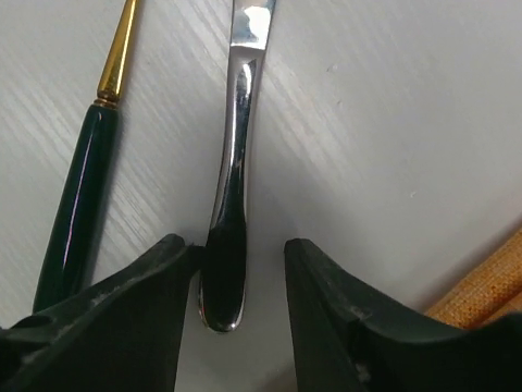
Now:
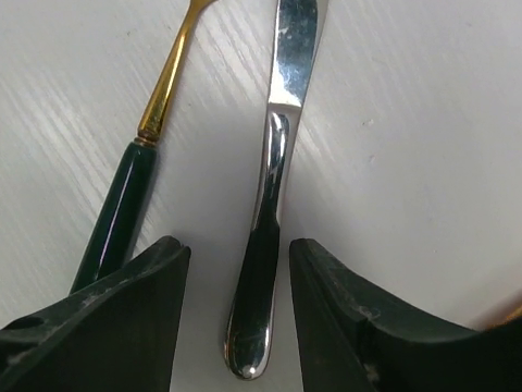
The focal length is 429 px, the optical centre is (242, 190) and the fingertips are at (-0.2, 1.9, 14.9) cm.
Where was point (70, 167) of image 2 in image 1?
[34, 136]
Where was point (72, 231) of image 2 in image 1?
[42, 201]
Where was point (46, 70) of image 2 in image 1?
[1, 39]
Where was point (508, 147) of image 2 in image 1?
[479, 82]
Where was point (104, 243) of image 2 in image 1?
[72, 209]
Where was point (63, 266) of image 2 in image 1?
[36, 238]
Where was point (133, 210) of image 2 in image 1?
[99, 175]
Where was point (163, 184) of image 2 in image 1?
[129, 148]
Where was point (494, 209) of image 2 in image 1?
[469, 147]
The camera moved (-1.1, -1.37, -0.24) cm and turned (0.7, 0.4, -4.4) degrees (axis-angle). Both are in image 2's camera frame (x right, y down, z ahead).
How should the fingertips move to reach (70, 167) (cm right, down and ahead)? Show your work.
Match in image 1: (34, 136)
Lens distortion: small
Corrected for the turn = (34, 136) rotated by (-0.7, -0.4, 4.4) degrees = (35, 125)
Parallax in y = 125 - 167 = -42 px
Pixels from centre = 125 - 190 = -65 px
Depth = (focal length * move down - pixels from centre * move ahead) / parallax = (429 * (-1.37) - (-65) * (-0.24)) / (-42) = (-587.73 - 15.6) / (-42) = -603.33 / (-42) = 14.4 cm
Right of the camera = (x - centre x) * depth / focal length = (70 - 242) * 14.4 / 429 = -5.8 cm
Down from the camera = (y - centre y) * depth / focal length = (167 - 190) * 14.4 / 429 = -0.8 cm
From the fingertips = (right, down, depth) - fingertips = (-5.8, -0.8, 14.4) - (-0.2, 1.9, 14.9) = (-5.6, -2.7, -0.5) cm
Between the fingers? no
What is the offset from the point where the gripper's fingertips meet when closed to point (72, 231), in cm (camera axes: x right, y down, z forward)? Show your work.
Match in image 1: (42, 201)
Lens distortion: small
Corrected for the turn = (42, 201) rotated by (-0.7, -0.4, 4.4) degrees = (38, 191)
Parallax in y = 191 - 231 = -40 px
Pixels from centre = 191 - 190 = 1 px
Depth = (focal length * move down - pixels from centre * move ahead) / parallax = (429 * (-1.37) - 1 * (-0.24)) / (-40) = (-587.73 - (-0.24)) / (-40) = -587.49 / (-40) = 14.7 cm
Right of the camera = (x - centre x) * depth / focal length = (72 - 242) * 14.7 / 429 = -5.8 cm
Down from the camera = (y - centre y) * depth / focal length = (231 - 190) * 14.7 / 429 = 1.4 cm
From the fingertips = (right, down, depth) - fingertips = (-5.8, 1.4, 14.7) - (-0.2, 1.9, 14.9) = (-5.6, -0.5, -0.2) cm
Between the fingers? no
